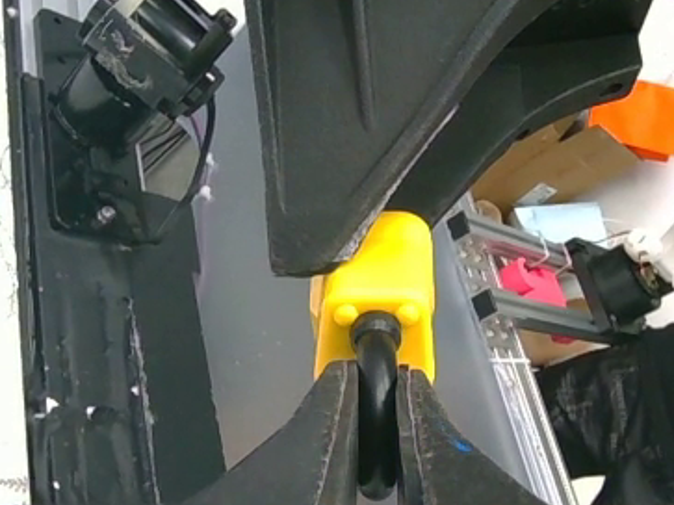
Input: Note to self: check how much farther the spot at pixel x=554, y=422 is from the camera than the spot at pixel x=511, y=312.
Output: 0.207 meters.
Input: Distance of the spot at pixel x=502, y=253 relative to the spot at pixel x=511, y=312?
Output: 0.110 meters.
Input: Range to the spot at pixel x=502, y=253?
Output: 0.929 meters.
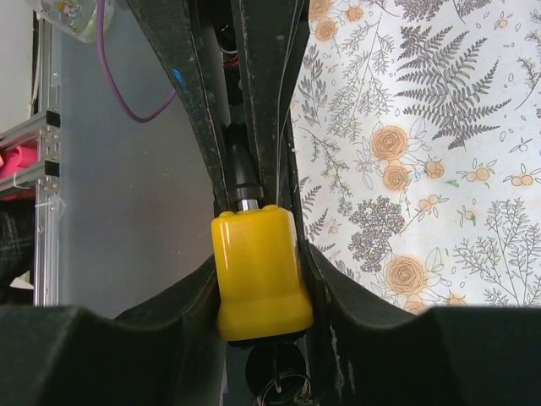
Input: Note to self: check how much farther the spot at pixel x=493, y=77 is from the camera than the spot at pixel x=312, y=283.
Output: 0.227 meters.
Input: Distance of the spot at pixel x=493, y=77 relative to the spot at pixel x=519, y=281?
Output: 0.202 meters.
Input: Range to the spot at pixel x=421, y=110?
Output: 0.361 meters.
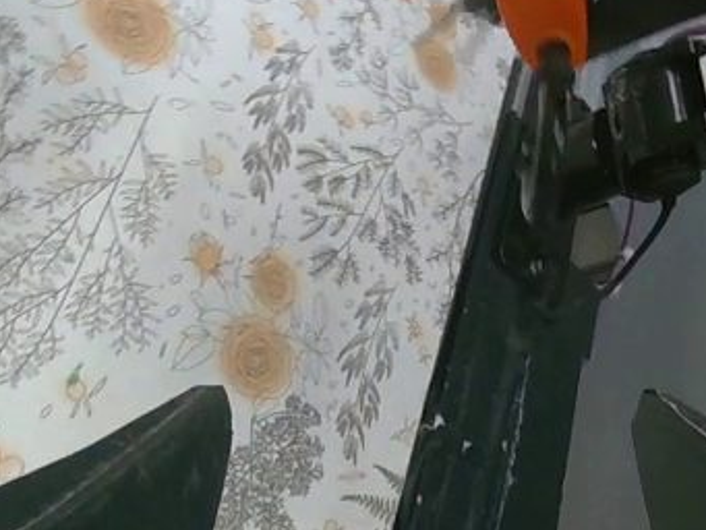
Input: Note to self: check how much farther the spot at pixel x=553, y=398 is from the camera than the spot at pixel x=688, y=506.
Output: 0.424 meters.
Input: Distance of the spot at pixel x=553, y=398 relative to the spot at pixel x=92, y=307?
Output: 0.314 meters.
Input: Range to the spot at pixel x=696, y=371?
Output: 0.684 meters.
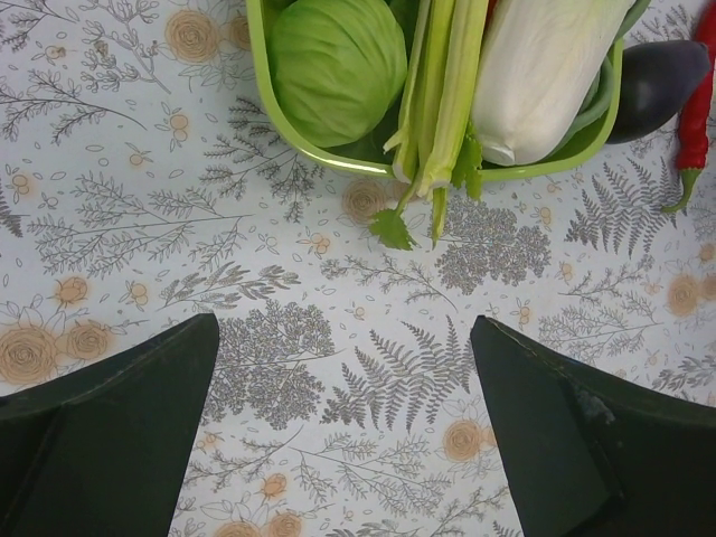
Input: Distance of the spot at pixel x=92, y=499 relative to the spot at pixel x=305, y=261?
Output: 0.287 meters.
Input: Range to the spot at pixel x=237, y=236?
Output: 0.346 meters.
